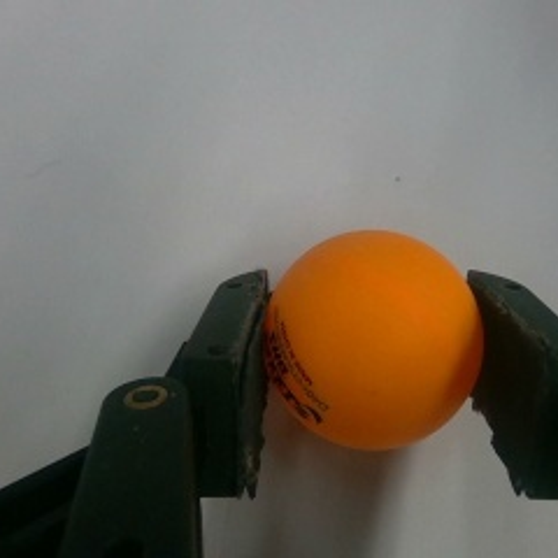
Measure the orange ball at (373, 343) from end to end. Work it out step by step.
True size: about 3.3 cm
Edges: (373, 231), (373, 447)
Size in the image = 447 - 231 = 216 px
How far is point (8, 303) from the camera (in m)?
0.11
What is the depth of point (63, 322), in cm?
11.3
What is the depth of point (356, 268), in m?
0.07
